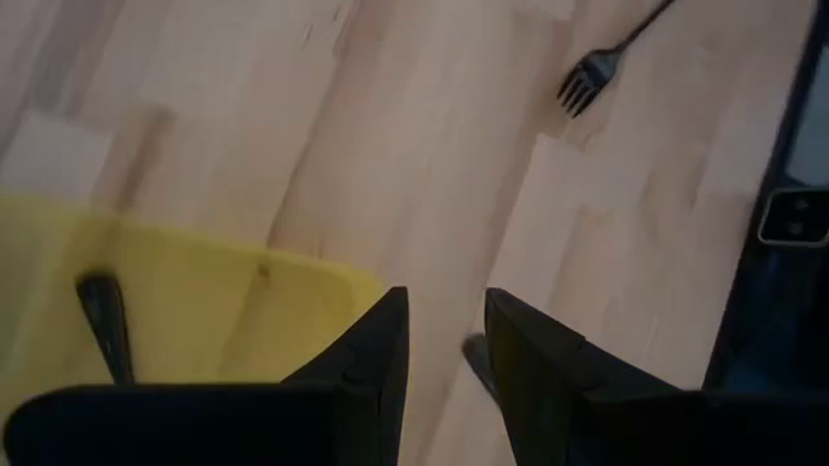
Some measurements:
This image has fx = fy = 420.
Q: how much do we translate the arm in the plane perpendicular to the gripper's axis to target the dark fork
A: Go 17.6 centimetres left and 6.1 centimetres down.
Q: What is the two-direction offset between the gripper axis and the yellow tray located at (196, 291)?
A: Go 13.5 centimetres left and 5.4 centimetres down.
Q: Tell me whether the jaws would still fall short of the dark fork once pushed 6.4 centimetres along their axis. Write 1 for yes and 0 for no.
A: 1
